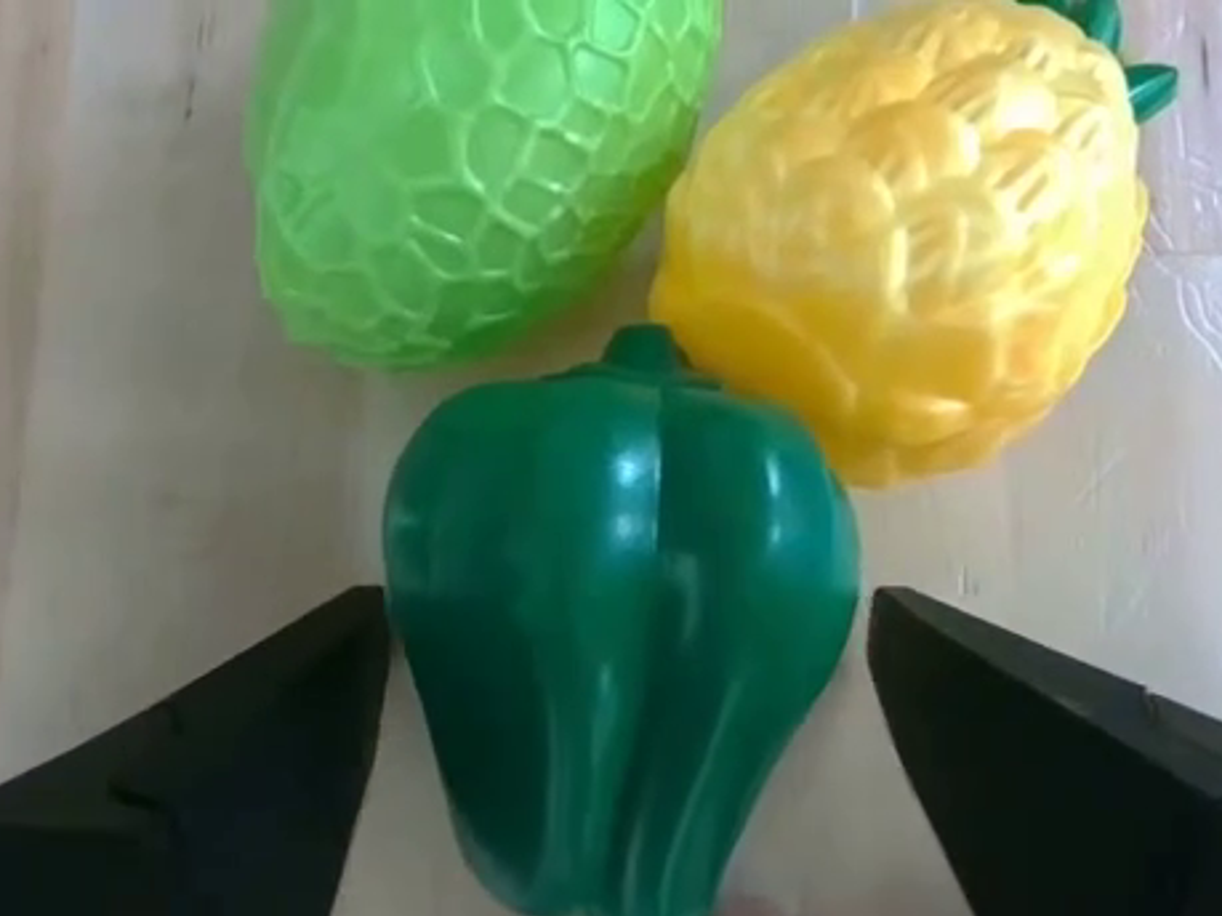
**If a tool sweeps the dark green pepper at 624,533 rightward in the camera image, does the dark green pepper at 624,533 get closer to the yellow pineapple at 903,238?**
Yes

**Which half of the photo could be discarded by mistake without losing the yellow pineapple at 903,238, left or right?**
Left

